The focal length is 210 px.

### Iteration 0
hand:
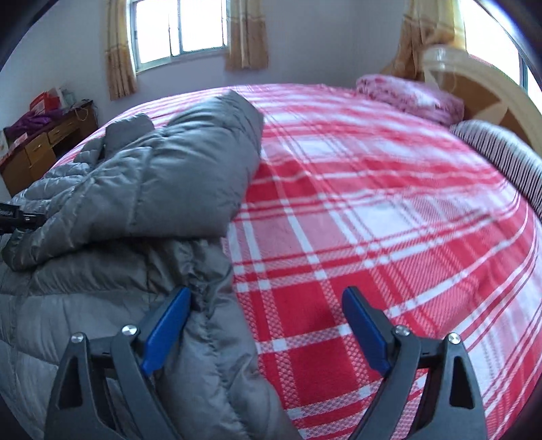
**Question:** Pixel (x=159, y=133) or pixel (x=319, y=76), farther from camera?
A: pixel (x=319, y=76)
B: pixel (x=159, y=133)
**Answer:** A


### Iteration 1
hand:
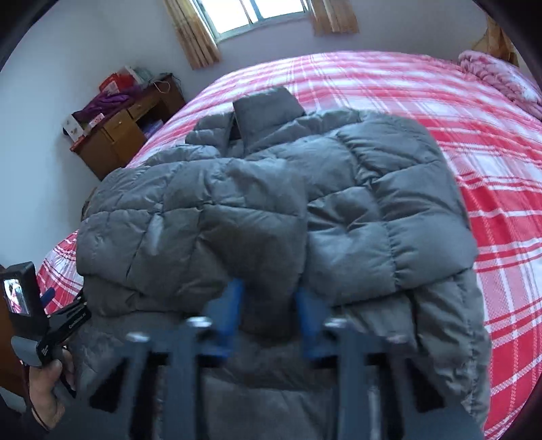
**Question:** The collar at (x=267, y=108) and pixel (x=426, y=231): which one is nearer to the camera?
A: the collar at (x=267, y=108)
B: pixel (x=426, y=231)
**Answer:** B

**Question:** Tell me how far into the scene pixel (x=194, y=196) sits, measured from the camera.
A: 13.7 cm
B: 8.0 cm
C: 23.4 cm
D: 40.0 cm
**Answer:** A

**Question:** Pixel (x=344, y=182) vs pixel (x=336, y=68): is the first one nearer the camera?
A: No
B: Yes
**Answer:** B

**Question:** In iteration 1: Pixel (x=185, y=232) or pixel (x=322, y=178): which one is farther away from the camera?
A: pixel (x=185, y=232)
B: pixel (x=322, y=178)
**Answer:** B

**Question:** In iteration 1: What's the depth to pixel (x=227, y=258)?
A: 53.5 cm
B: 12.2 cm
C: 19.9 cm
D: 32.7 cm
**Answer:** B

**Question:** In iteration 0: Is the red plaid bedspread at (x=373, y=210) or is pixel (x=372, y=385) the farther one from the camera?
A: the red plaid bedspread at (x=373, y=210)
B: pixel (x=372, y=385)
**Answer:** A

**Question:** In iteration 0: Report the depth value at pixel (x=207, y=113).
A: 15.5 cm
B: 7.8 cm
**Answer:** A

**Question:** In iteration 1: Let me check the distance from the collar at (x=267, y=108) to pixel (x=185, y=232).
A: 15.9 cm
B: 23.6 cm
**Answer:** B

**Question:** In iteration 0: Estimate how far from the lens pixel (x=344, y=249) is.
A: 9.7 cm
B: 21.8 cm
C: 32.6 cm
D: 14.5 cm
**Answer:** D

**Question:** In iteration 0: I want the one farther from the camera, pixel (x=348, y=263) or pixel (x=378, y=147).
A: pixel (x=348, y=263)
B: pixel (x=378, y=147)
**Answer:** B

